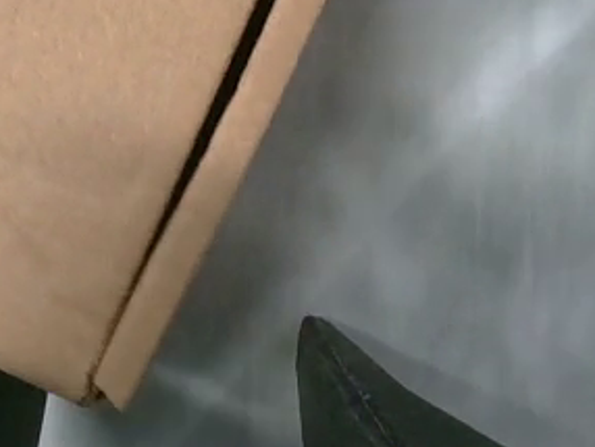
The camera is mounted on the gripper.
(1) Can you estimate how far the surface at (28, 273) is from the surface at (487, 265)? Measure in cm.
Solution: 8.7 cm
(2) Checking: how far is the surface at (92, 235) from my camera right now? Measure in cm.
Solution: 10.1 cm
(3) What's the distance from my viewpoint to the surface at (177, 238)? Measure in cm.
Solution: 10.2 cm
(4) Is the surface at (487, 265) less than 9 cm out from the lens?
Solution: No
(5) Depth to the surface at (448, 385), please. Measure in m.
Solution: 0.157 m
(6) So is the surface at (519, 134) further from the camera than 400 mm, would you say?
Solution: No
